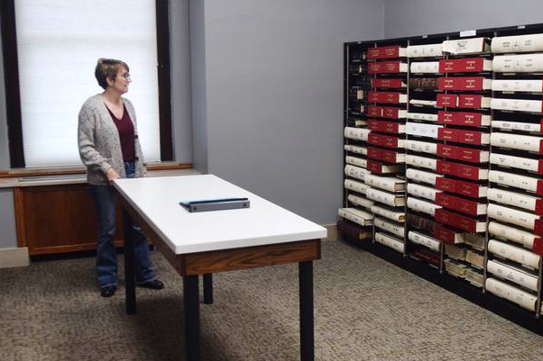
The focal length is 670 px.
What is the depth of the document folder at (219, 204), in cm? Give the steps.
Endpoints: (182, 207), (250, 202)
True span ≈ 27.5 cm
Span in pixels = √((250 - 182)² + (207 - 202)²) = 68 px
Depth = focal length · true span / span in pixels = 670 · 27.5 / 68 = 271.0 cm
